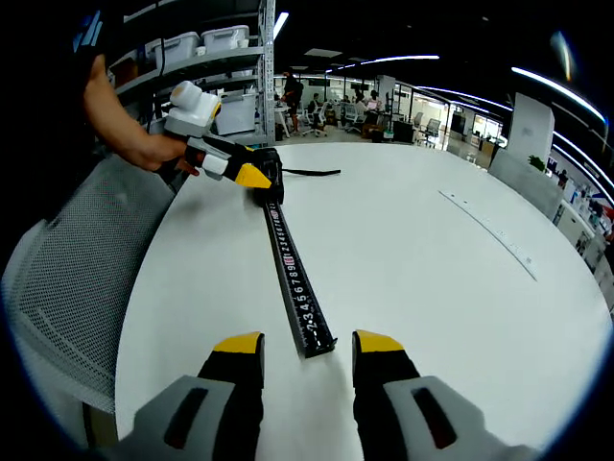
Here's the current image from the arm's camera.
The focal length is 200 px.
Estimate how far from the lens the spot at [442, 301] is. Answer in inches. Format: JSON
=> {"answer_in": 6.9}
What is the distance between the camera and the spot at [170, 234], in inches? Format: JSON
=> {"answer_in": 10.2}
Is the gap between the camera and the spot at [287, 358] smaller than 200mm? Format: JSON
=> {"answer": true}
